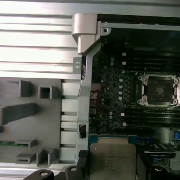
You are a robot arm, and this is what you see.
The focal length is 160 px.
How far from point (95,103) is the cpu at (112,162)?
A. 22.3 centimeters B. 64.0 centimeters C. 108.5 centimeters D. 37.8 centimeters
A. 22.3 centimeters
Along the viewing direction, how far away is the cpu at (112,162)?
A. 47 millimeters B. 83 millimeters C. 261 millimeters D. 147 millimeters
D. 147 millimeters
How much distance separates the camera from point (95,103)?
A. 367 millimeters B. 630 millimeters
A. 367 millimeters
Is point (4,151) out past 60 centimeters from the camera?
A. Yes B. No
B. No
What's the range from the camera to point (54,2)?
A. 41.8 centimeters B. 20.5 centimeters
A. 41.8 centimeters
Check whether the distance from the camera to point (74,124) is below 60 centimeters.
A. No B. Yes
B. Yes
